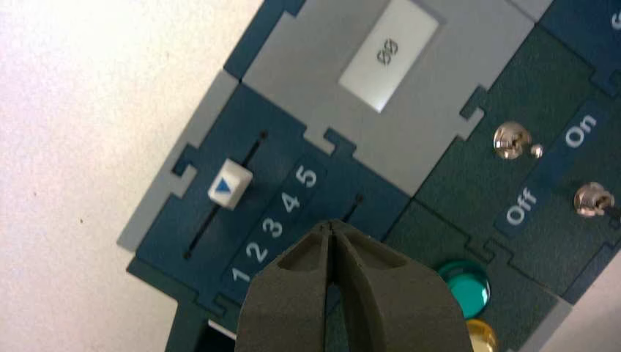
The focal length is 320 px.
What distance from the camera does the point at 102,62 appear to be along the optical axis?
22.2 centimetres

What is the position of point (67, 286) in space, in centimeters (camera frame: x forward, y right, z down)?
(24.7, -19.0, 8.5)

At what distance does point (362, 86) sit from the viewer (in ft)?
0.49

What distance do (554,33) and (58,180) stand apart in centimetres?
32.2

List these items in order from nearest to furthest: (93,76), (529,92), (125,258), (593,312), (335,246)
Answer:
(335,246) < (529,92) < (93,76) < (125,258) < (593,312)

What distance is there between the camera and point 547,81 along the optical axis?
0.491 feet

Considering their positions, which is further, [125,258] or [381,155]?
[125,258]

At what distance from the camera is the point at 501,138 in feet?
0.50

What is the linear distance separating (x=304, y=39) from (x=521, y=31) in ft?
0.33

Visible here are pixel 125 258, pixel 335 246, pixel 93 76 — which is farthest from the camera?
pixel 125 258

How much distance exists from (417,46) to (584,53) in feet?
0.26

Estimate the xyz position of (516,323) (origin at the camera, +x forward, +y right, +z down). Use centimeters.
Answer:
(16.8, 11.1, 7.7)

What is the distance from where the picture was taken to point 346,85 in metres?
0.15

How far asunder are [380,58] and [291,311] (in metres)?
0.12

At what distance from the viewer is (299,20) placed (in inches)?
5.61

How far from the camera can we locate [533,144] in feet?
0.51

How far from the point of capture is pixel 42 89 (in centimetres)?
22.4

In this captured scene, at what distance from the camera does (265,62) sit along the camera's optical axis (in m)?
0.14

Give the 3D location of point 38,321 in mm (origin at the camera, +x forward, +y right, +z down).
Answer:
(251, -216, 114)

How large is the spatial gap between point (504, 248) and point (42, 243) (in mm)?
316

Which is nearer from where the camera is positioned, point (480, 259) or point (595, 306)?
point (480, 259)

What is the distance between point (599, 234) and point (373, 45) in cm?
15.1

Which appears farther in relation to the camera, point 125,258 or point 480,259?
point 125,258
